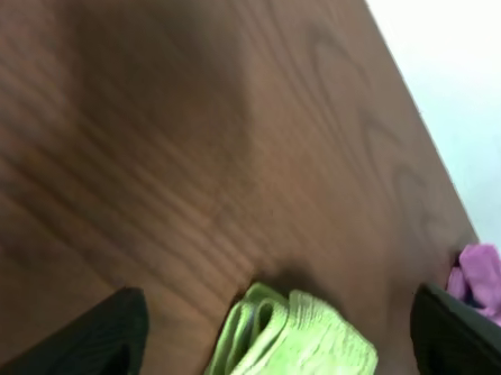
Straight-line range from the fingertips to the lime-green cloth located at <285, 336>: 15 centimeters.
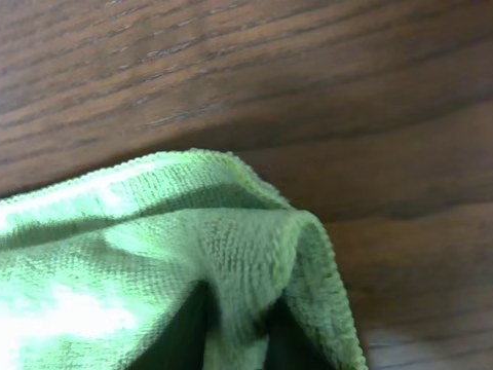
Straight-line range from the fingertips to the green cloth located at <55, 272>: 6 centimeters.
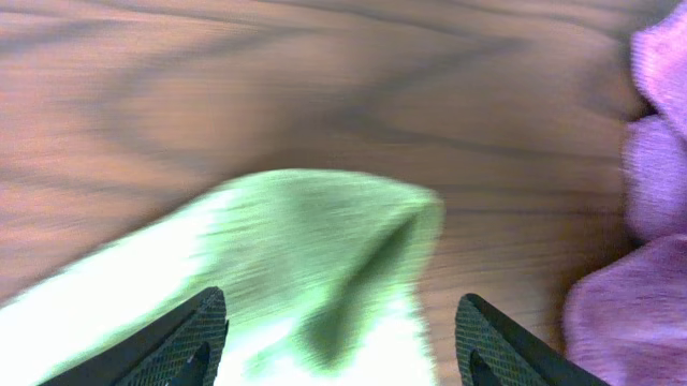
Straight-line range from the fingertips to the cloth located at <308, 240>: 6 centimeters.
